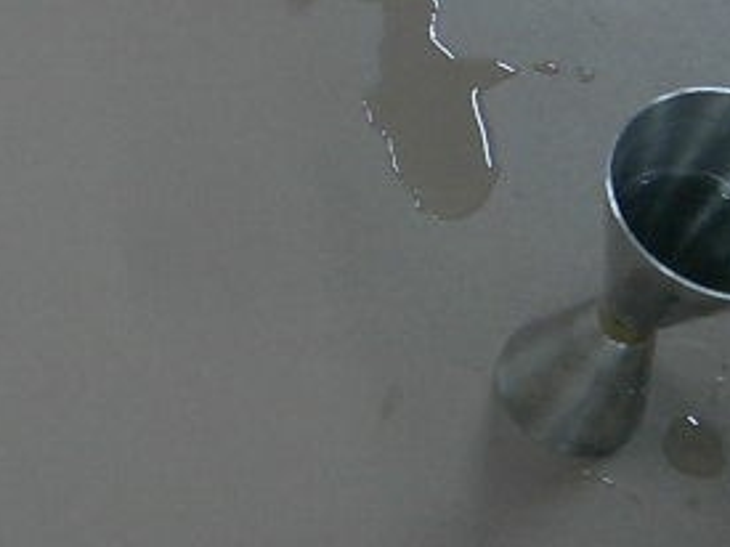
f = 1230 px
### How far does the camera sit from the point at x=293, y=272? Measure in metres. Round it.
0.36m

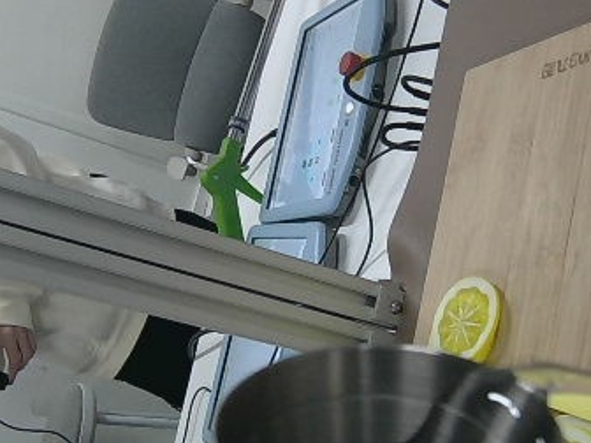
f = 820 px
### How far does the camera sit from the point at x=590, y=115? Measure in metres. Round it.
0.46m

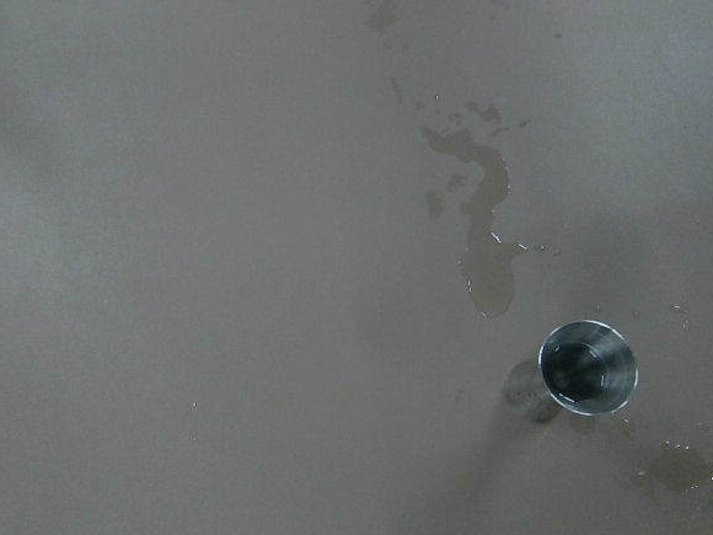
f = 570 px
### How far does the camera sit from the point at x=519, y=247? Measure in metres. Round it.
0.42m

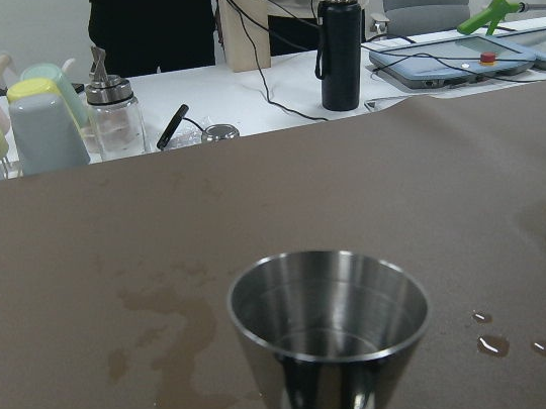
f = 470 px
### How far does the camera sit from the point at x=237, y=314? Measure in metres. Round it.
0.18m

